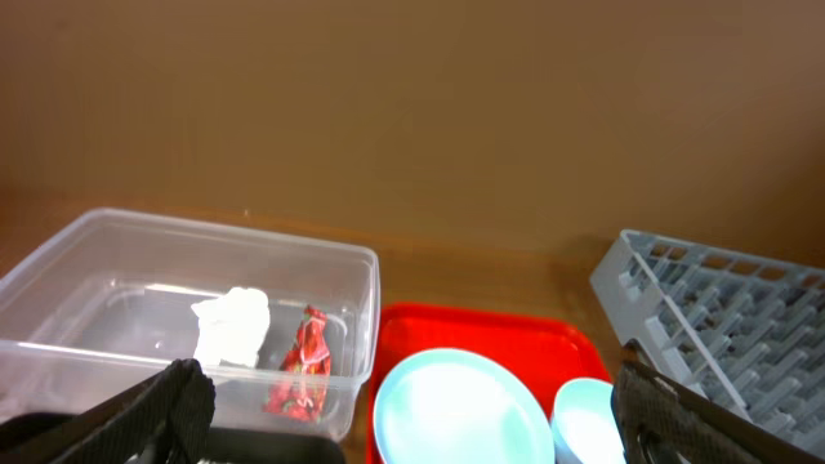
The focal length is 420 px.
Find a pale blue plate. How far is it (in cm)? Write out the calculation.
Location: (456, 414)
Edge pixels: (374, 406), (539, 406)
Span in the image = 539 - 374 = 165 px
Physical span ≈ 17.8 cm
Distance = focal length × physical span / span in the image = 420 × 17.8 / 165 = 45.3 cm
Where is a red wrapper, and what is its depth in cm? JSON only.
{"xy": [297, 398], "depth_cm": 35.1}
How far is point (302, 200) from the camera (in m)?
0.66
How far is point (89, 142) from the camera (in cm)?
58.6
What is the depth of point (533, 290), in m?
0.66
